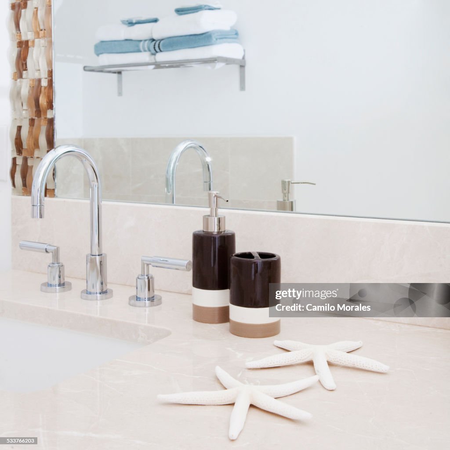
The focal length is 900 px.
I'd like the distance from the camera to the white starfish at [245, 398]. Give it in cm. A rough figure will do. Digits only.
104

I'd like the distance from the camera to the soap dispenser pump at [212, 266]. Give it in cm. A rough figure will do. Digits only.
129

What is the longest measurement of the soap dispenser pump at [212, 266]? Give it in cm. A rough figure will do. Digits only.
19

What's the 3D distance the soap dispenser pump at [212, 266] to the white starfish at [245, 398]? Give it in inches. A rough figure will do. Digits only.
11

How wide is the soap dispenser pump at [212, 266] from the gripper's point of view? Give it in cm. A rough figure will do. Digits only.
5

